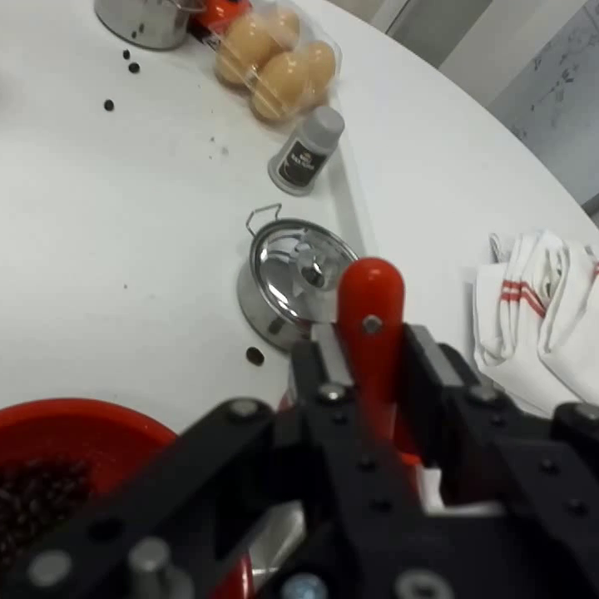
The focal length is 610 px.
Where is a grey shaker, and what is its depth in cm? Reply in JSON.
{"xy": [308, 150], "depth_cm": 49.0}
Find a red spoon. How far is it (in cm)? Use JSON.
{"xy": [372, 307], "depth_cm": 16.2}
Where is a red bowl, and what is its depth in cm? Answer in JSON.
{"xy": [71, 433], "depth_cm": 29.6}
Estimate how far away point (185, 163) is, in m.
0.488
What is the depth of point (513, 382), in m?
0.465
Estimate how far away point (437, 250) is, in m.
0.578
